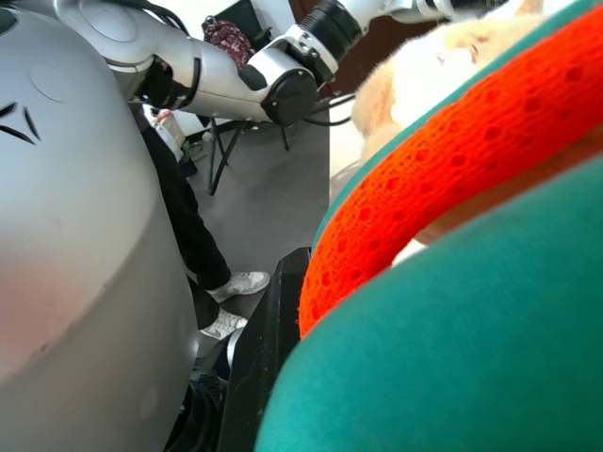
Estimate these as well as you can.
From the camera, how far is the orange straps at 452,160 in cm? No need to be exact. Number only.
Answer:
6
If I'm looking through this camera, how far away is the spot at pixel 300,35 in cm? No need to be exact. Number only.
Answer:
37
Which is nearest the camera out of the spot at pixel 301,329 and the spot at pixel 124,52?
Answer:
spot at pixel 301,329
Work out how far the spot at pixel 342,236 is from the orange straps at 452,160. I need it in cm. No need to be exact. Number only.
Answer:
2
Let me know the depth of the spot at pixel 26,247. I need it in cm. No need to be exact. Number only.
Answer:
16
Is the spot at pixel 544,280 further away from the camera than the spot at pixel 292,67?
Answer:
no
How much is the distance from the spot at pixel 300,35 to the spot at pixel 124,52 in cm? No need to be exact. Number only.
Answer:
18
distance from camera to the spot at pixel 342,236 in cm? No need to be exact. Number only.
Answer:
6
